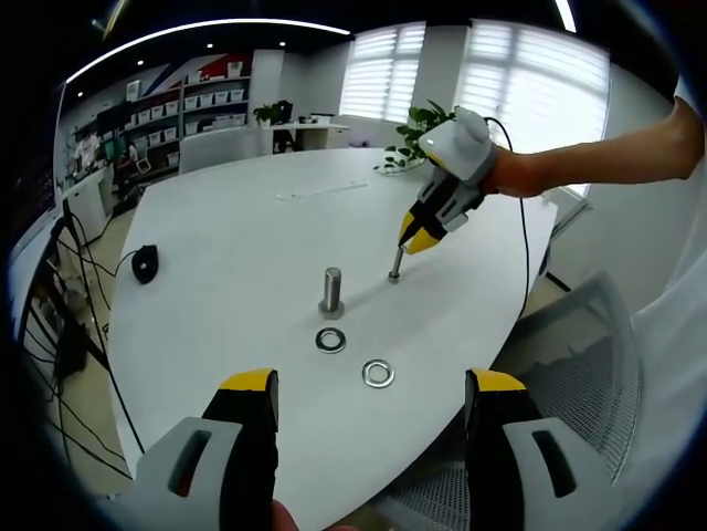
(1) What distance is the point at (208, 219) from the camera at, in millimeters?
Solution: About 455 mm
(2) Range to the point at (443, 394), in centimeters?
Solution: About 23.1 cm
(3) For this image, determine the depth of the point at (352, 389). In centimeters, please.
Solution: About 22.6 cm
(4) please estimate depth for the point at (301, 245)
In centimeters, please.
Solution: About 41.9 cm
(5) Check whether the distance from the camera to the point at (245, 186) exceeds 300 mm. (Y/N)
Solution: Y
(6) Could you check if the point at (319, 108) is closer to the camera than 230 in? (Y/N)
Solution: Y
